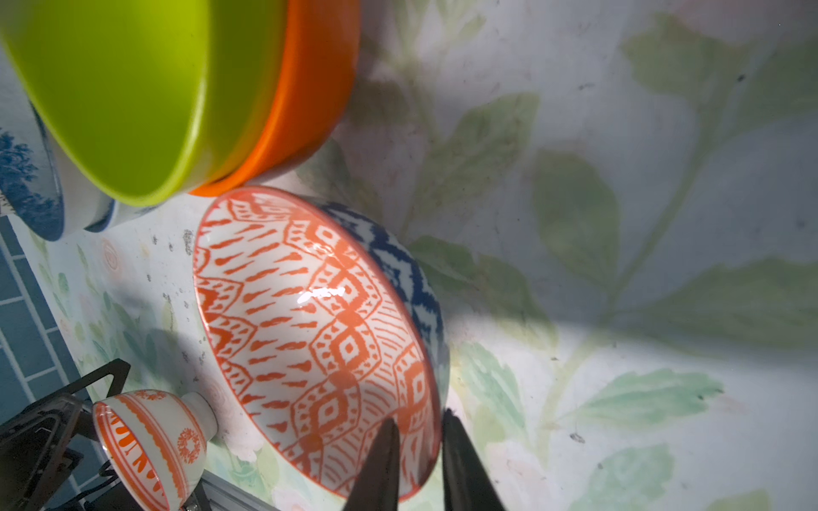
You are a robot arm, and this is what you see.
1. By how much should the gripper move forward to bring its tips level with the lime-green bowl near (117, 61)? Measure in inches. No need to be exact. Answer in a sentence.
The approach-axis offset between the TCP and the lime-green bowl near (117, 61) is 2 inches.
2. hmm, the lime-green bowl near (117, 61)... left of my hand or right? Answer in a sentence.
Relative to my fingers, the lime-green bowl near (117, 61) is on my left.
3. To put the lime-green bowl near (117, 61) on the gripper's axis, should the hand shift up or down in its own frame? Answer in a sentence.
In the end effector's frame, the vertical direction toward the lime-green bowl near (117, 61) is up.
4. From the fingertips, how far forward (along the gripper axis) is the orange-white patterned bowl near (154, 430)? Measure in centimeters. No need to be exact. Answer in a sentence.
Along the tool axis, the orange-white patterned bowl near (154, 430) sits beyond the tool tip by 9 centimeters.
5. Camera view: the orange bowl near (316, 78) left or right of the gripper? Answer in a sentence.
To bring the tool in line with the orange bowl near (316, 78), nudge it left.
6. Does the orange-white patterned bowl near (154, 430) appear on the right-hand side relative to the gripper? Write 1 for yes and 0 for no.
0
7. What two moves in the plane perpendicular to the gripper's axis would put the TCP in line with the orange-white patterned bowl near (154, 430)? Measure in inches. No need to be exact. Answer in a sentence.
In the gripper's own frame, pointing the fingers straight at the orange-white patterned bowl near (154, 430) calls for a shift of 8 inches left and 5 inches down.
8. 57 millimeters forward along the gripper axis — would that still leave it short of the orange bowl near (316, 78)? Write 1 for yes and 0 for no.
0
